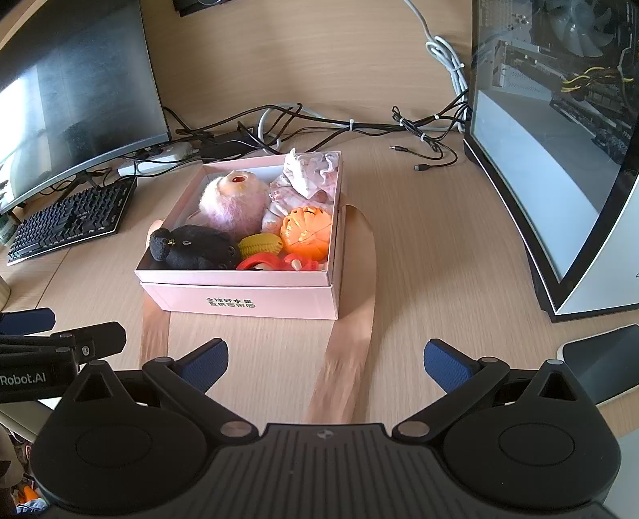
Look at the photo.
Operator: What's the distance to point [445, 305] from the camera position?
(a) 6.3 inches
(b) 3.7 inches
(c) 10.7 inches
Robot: c
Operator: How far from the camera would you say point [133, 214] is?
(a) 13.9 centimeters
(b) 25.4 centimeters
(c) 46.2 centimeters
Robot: c
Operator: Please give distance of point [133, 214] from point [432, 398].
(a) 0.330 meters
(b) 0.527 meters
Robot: b
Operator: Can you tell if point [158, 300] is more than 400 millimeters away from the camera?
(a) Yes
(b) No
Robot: b
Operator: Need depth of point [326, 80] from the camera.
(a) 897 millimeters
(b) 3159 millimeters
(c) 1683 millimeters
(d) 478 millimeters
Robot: d
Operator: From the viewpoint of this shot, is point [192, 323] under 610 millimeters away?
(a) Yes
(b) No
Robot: a
